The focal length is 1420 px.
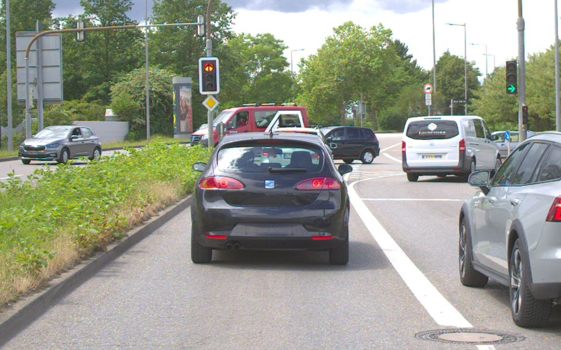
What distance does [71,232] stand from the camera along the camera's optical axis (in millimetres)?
14474

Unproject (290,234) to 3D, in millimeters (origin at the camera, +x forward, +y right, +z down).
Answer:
(14680, 100, 611)

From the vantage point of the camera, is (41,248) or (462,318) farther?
(41,248)

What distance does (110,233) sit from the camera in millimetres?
14925

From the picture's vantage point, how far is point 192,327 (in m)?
10.7

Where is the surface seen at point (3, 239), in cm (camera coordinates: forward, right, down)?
(1345, -262, 61)

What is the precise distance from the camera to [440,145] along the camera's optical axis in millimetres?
38896

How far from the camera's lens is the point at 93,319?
11074mm

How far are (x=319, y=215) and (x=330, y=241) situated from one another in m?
0.34

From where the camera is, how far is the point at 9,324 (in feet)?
32.4

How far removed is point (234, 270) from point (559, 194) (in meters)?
5.55

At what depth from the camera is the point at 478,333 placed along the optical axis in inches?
416

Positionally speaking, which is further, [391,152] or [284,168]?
[391,152]

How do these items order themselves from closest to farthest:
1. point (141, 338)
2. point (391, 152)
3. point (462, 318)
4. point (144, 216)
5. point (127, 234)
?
point (141, 338) < point (462, 318) < point (127, 234) < point (144, 216) < point (391, 152)

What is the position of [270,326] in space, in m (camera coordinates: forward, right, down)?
(10.88, -0.07, 1.16)

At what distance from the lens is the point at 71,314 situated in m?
11.4

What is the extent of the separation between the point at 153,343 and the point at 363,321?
1.94 meters

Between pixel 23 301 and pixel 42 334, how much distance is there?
0.67 meters

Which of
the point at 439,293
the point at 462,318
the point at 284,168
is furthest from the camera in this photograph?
the point at 284,168

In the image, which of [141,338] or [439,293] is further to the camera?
[439,293]

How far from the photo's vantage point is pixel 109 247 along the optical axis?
15.2m

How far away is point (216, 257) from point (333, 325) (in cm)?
433

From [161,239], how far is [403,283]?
18.2 ft
